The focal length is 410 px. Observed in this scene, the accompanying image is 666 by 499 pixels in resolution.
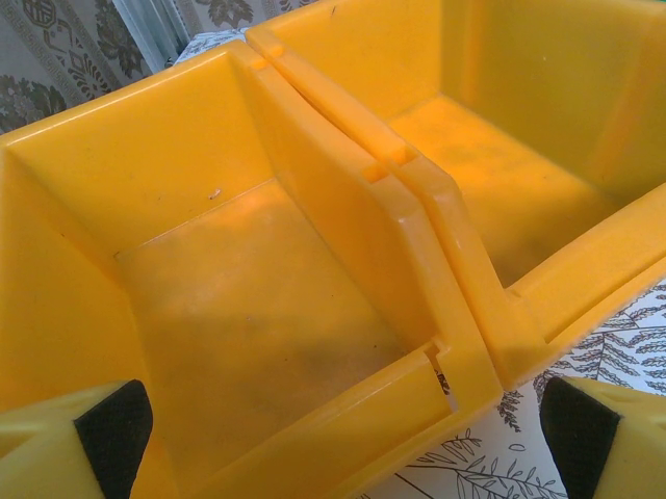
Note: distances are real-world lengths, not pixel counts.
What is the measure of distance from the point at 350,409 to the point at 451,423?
0.031 meters

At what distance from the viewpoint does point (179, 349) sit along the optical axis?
0.181m

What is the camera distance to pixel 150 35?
15.91 inches

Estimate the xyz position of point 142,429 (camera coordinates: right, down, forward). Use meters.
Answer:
(-0.045, 0.041, 0.092)

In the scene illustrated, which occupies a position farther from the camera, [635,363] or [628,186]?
[628,186]

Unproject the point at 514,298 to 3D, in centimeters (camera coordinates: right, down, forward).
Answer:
(5.2, 1.4, 11.7)

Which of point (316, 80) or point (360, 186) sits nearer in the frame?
point (360, 186)

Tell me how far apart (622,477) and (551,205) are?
147 mm

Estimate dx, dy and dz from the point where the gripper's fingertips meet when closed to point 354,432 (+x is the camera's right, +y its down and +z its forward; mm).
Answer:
(3, 14, 12)

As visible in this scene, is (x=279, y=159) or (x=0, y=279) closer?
(x=0, y=279)

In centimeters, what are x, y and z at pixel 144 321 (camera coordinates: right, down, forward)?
(-9.3, 3.5, 19.4)

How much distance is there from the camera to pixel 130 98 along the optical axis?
17.7 centimetres

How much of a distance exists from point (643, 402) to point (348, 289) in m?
0.122

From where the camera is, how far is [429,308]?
113 millimetres

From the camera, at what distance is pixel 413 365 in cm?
11.0

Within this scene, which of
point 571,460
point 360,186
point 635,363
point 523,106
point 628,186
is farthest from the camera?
point 523,106

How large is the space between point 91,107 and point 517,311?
0.187 m

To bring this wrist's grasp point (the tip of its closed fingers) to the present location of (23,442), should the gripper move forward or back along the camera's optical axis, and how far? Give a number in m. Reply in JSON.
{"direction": "back", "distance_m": 0.023}

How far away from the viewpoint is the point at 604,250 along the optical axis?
12.7 centimetres

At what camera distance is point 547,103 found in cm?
19.4

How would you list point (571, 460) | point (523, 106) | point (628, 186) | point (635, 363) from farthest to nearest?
point (523, 106) > point (628, 186) > point (635, 363) > point (571, 460)

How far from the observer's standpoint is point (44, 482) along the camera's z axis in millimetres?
63

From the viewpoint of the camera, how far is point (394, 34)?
0.219 m

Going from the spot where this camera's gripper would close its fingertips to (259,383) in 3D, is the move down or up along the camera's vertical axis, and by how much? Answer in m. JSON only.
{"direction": "down", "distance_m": 0.020}

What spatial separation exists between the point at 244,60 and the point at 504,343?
0.151 meters

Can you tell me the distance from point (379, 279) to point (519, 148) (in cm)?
12.8

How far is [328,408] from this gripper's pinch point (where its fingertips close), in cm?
1.4
